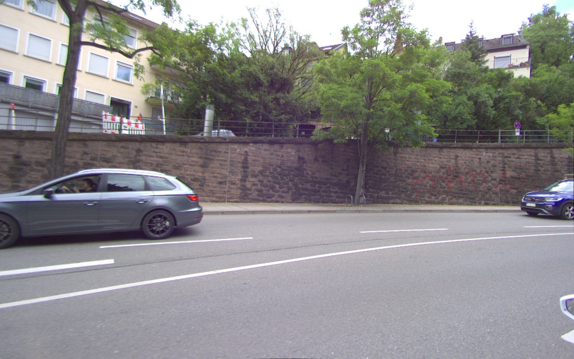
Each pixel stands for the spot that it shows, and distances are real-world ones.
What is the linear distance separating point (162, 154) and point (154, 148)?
0.45 metres

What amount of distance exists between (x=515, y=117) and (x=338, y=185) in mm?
21412

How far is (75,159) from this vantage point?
12.3 meters

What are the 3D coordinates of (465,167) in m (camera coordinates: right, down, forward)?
(11.06, -0.88, 18.47)

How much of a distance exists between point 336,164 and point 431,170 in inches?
242

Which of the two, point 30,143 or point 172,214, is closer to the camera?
point 172,214

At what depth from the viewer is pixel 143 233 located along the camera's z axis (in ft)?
22.2

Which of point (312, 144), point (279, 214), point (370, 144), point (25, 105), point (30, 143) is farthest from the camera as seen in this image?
point (25, 105)

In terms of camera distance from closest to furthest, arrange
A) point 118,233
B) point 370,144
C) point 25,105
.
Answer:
point 118,233, point 370,144, point 25,105

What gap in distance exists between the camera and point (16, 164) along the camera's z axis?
1128cm

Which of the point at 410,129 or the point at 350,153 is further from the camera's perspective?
the point at 350,153

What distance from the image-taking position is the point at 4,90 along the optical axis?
17653 millimetres

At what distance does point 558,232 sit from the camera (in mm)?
8452

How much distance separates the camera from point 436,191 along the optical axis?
59.3ft

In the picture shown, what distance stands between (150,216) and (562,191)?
14870 millimetres

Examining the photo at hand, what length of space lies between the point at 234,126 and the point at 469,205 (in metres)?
17.8

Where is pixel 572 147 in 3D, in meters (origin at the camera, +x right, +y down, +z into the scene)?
(15.80, -1.81, 16.42)

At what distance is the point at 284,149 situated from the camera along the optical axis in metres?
16.4

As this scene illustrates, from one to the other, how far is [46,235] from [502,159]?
22580 millimetres

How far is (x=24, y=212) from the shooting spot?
17.6 ft

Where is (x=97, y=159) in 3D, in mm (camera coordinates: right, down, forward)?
(-8189, -930, 12582)

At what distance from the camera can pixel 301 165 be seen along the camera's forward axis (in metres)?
16.5

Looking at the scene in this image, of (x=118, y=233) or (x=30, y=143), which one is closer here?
(x=118, y=233)
